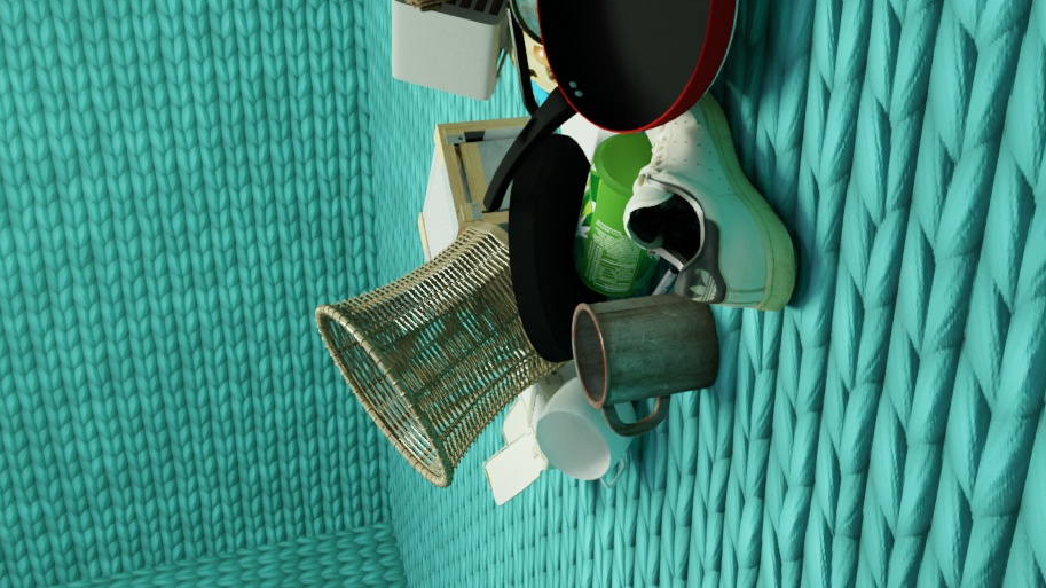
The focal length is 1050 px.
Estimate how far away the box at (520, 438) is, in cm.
125.0
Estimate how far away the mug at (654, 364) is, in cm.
91.3
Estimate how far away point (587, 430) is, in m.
1.067
